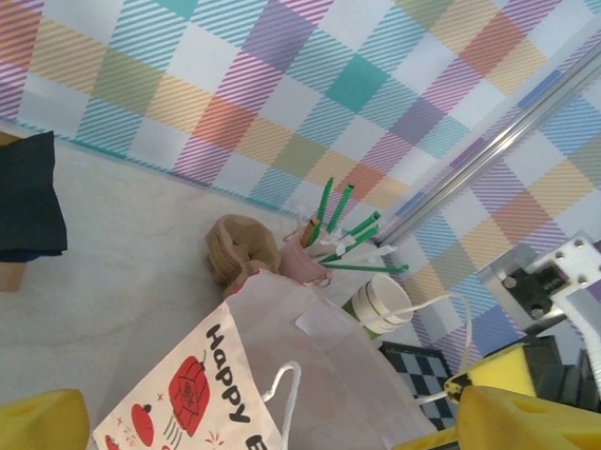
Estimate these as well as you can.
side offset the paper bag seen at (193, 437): 5 centimeters to the left
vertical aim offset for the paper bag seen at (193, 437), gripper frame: 17 centimeters down
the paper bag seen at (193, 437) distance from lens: 29 centimeters
